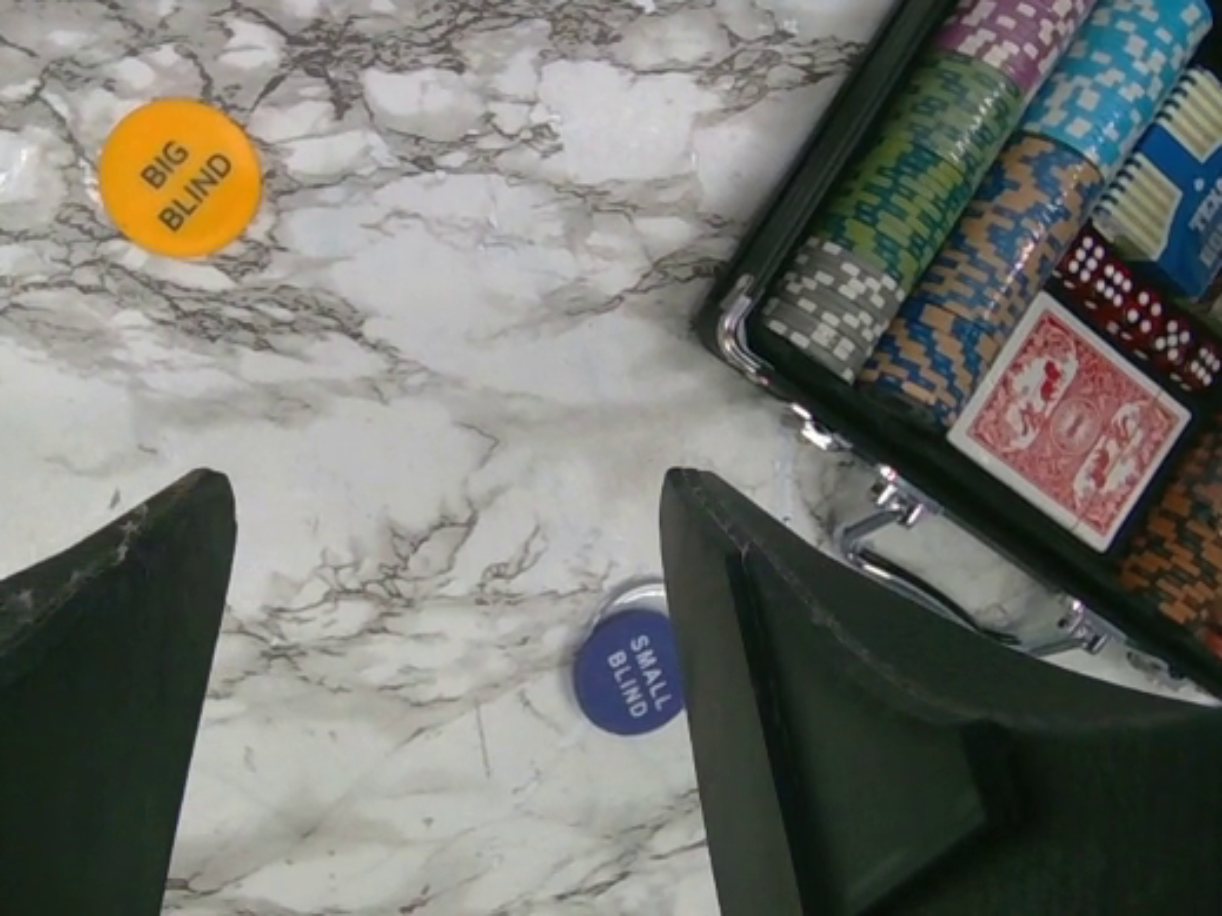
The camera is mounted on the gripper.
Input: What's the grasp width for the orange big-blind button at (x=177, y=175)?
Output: ~4.8 cm
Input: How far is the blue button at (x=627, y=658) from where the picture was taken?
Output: ~37.1 cm
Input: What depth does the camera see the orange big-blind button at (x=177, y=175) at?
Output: ~31.6 cm
